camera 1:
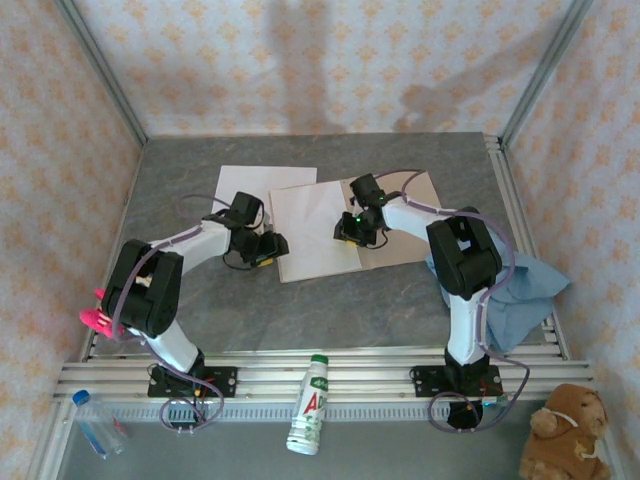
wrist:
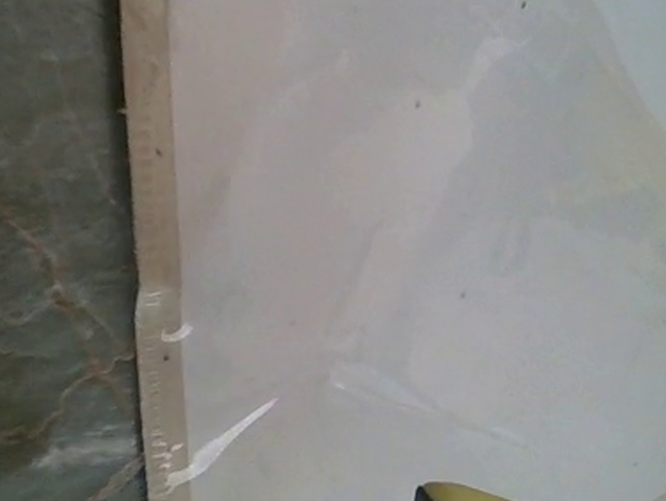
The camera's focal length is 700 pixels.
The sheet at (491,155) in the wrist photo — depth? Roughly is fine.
The sheet at (491,155) in the wrist photo has a depth from the camera of 13 cm.
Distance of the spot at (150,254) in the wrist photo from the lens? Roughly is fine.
The spot at (150,254) in the wrist photo appears at a camera distance of 10 cm.
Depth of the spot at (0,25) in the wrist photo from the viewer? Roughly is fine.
The spot at (0,25) in the wrist photo appears at a camera distance of 8 cm.
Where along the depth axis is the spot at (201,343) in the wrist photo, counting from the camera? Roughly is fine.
The depth of the spot at (201,343) in the wrist photo is 11 cm.
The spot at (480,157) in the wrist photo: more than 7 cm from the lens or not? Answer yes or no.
yes
